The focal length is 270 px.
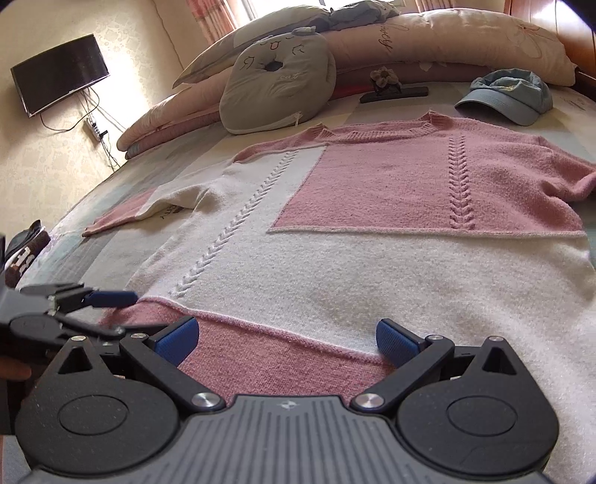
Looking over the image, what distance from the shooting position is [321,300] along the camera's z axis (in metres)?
0.18

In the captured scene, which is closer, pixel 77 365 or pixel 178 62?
pixel 77 365

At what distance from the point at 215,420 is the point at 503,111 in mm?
500

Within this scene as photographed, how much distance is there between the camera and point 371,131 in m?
0.36

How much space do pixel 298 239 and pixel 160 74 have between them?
262.5 centimetres

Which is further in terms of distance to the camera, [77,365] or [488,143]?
[488,143]

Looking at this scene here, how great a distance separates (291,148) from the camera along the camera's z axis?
1.409 ft

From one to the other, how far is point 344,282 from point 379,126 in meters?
0.30

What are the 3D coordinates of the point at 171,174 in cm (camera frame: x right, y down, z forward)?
(-27.9, -19.3, 60.0)

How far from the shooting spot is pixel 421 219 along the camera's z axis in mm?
204

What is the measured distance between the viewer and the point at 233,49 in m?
0.78

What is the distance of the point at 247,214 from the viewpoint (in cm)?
31.1

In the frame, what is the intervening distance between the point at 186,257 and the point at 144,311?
0.253 ft

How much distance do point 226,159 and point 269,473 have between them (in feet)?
1.77

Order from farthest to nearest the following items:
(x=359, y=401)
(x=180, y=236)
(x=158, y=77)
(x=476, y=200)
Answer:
1. (x=158, y=77)
2. (x=180, y=236)
3. (x=476, y=200)
4. (x=359, y=401)

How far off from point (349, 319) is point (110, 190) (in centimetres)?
97.4

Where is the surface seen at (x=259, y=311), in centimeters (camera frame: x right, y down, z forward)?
(-2.1, 3.9, 19.5)

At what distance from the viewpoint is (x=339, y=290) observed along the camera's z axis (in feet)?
0.60

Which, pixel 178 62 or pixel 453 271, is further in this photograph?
pixel 178 62

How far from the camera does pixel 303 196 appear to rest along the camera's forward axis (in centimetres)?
29.3

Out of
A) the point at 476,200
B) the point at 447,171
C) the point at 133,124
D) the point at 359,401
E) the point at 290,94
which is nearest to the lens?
the point at 359,401

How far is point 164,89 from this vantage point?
2.00m

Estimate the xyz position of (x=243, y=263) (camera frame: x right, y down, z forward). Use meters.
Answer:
(-0.039, 0.006, 0.243)
